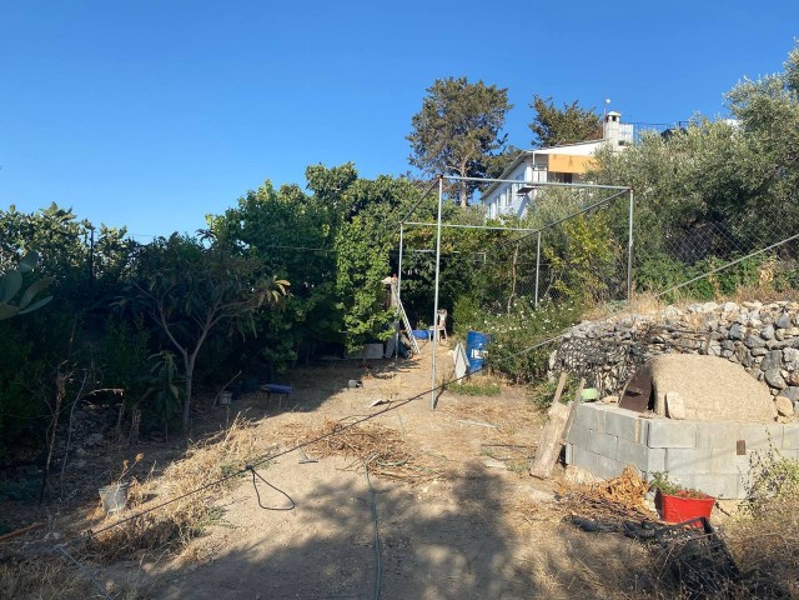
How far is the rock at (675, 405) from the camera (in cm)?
594.9
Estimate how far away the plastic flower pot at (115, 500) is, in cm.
516.4
